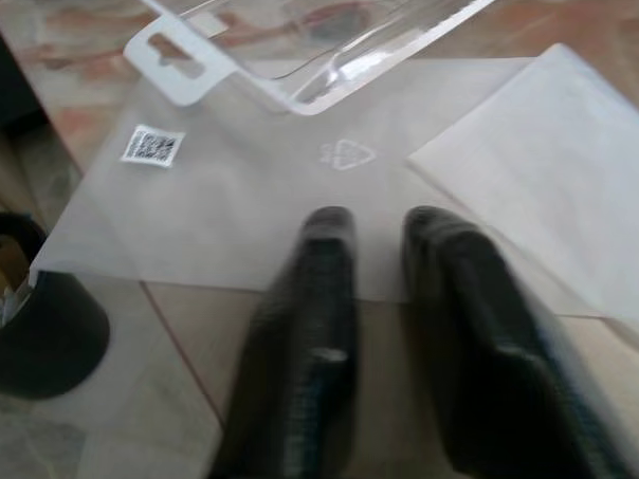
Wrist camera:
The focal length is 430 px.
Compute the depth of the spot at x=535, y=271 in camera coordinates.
around 4 inches

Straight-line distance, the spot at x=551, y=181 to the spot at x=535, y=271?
around 1 inch

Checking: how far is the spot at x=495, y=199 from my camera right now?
around 4 inches

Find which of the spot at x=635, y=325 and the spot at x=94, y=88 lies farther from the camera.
the spot at x=94, y=88

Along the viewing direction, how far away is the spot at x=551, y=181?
around 4 inches

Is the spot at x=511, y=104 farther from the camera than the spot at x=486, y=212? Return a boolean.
true

